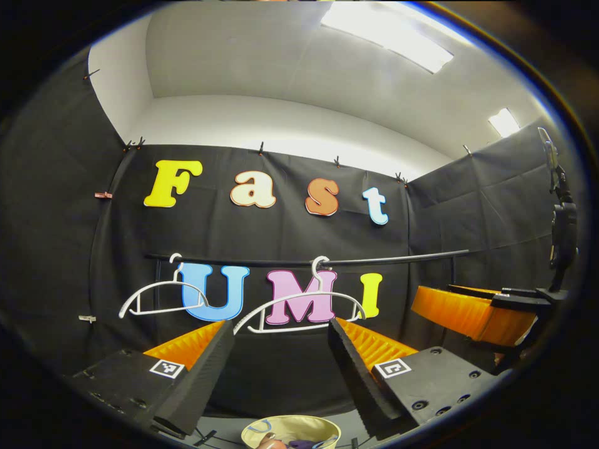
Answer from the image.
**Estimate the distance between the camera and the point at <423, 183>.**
Roughly 1188 millimeters from the viewpoint.

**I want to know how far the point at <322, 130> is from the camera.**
It's roughly 2038 millimeters from the lens.

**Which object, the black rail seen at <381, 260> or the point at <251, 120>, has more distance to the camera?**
I think the point at <251, 120>.

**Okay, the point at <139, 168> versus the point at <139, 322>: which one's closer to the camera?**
The nearer one is the point at <139, 322>.

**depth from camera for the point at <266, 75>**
1725 millimeters, roughly.

